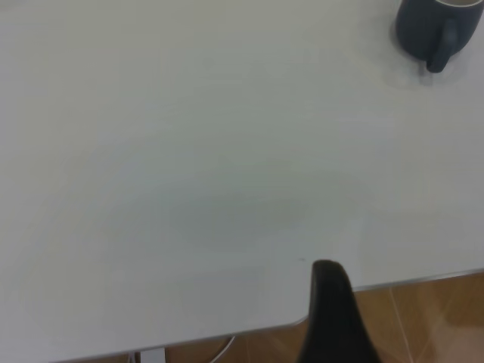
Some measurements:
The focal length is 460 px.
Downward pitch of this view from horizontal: 63 degrees
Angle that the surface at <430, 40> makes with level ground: 86 degrees
